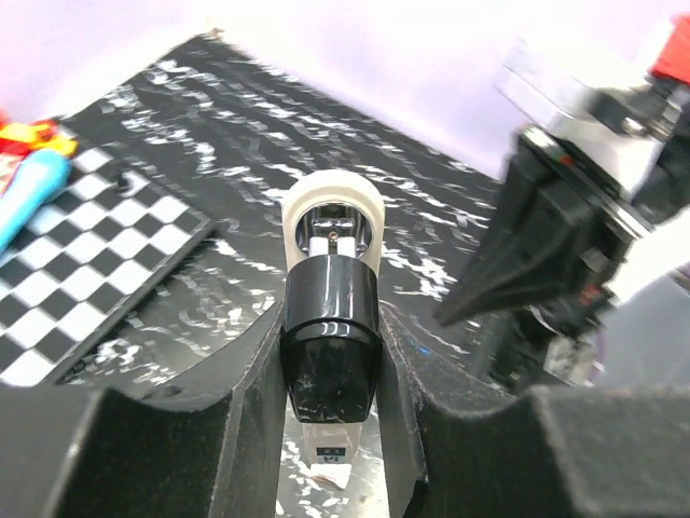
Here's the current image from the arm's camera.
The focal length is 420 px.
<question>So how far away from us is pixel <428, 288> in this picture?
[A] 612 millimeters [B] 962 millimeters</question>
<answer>A</answer>
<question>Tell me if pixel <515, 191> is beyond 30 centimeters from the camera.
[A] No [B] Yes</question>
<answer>A</answer>
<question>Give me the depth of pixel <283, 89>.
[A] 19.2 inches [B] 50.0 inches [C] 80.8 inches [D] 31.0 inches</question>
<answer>D</answer>
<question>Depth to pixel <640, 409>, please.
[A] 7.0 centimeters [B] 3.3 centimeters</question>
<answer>B</answer>
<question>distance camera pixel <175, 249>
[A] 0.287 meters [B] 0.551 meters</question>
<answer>B</answer>
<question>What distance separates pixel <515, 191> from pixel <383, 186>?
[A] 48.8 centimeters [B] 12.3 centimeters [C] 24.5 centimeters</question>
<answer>A</answer>
